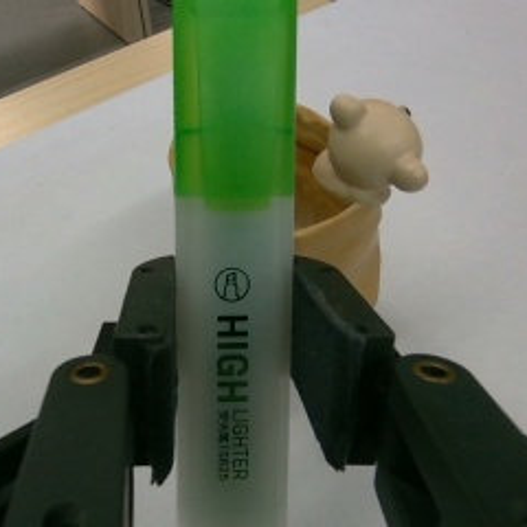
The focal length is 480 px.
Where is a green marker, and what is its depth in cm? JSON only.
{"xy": [233, 34], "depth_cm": 8.0}
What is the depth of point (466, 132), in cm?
28.8
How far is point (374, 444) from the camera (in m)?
0.077
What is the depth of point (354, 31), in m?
0.371
